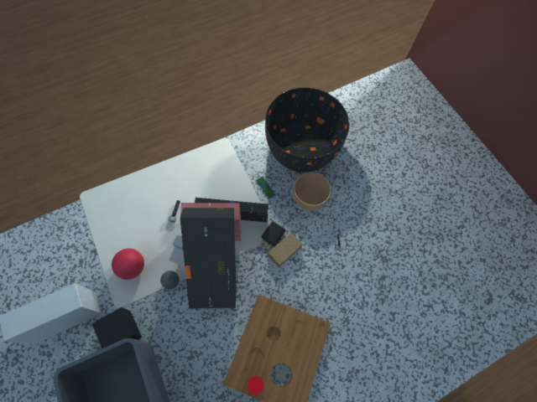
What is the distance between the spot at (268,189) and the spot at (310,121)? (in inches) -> ~9 inches
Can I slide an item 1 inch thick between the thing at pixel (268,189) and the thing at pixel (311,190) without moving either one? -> yes
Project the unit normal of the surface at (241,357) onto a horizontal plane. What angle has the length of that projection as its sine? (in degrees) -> ~0°
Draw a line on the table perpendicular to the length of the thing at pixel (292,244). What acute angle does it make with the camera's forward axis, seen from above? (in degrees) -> ~42°
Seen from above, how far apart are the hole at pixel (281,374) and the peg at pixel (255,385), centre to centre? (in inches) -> ~2 inches
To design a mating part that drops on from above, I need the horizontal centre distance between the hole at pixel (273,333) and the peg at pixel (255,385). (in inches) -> ~4 inches
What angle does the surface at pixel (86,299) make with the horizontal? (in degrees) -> ~90°
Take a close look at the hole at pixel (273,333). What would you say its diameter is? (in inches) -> ~1 inch
